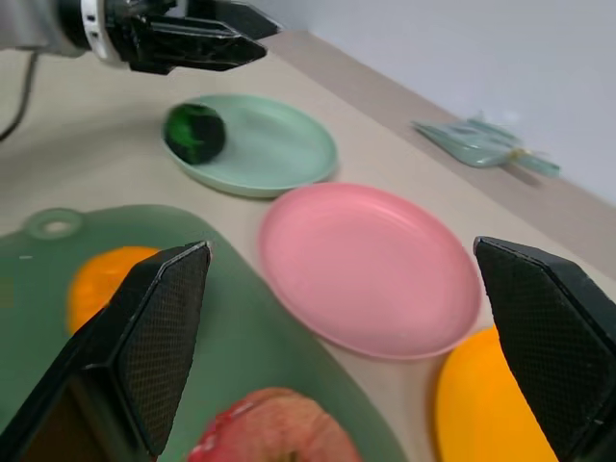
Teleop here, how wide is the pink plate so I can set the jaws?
19.9 centimeters
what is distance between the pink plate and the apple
19.4 centimeters
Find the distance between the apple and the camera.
17.0 centimeters
